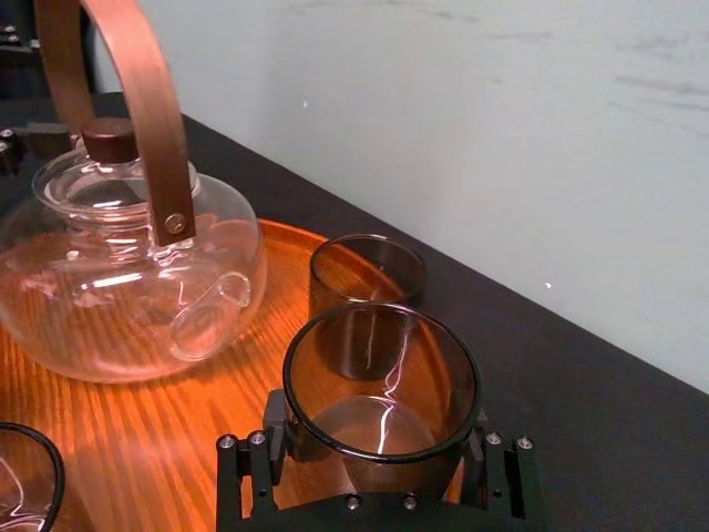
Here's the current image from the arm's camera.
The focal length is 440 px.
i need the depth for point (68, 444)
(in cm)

I'd say 20.5 centimetres.

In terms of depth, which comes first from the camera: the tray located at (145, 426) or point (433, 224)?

That's the tray located at (145, 426).

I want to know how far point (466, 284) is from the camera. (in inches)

About 14.1 inches from the camera.

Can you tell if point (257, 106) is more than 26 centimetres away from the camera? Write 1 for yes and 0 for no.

1

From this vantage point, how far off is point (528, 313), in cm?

Somewhere near 33.1 centimetres.

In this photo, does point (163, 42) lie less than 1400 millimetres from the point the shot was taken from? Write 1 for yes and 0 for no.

1

